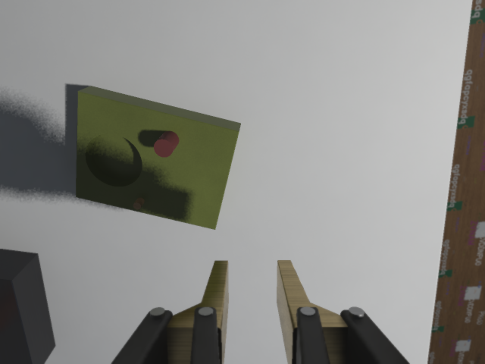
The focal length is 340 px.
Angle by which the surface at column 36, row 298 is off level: 90 deg
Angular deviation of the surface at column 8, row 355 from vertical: 90 deg
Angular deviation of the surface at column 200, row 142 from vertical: 90 deg
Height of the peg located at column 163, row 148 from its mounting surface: 0.6 inches
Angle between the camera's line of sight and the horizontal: 64 deg
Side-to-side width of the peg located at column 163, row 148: 0.4 inches
